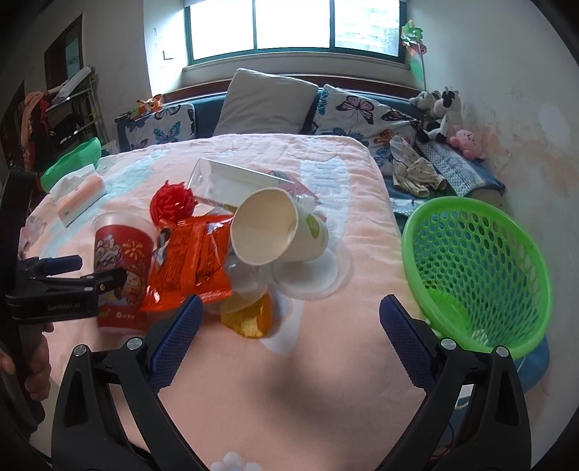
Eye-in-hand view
**Question:** Could you work out the distance between the orange peel seen at (250, 315) and the green basket seen at (478, 268)? Report lengths in centimetres. Tell me briefly.
**Answer:** About 42.4cm apart.

**Question:** Is it the round plastic lid seen at (308, 275) or the orange peel seen at (250, 315) that's closer to the camera? Answer in a sentence.
**Answer:** That's the orange peel.

**Question:** Are the camera and the paper cup seen at (268, 228) less than 50cm apart?
**Answer:** yes

